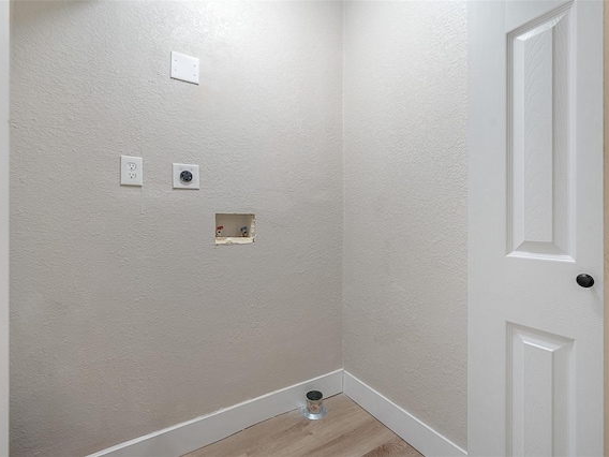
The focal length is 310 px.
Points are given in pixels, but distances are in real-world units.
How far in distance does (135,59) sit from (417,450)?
2081mm

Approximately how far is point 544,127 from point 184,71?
4.59 feet

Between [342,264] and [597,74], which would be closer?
[597,74]

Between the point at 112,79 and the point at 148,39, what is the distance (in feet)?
0.79

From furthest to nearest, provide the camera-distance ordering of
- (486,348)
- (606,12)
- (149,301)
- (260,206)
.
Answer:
(260,206), (149,301), (486,348), (606,12)

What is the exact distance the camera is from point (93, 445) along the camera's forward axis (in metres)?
1.25

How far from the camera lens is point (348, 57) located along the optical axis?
179 cm

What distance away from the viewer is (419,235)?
1.38 metres

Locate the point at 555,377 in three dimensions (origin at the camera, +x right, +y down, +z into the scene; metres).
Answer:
(0.78, 0.46, 0.94)

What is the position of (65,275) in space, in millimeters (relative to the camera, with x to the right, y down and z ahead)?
(-900, 176, 1188)

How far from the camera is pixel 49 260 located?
3.81 feet

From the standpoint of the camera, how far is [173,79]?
1.36 m

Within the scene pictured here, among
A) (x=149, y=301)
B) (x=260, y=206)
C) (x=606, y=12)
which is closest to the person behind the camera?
(x=606, y=12)

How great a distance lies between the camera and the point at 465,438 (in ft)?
3.93

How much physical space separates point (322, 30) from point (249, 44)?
49 cm

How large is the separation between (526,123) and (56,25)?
1.69 m

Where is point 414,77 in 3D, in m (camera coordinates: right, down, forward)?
(0.50, -0.68, 1.39)

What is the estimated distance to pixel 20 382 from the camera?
1.13m

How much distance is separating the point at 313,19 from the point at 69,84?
4.12ft

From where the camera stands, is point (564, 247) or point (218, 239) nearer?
point (564, 247)

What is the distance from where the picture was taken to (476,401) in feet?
3.75

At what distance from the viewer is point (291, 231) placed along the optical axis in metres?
1.68

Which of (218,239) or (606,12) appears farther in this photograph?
(218,239)
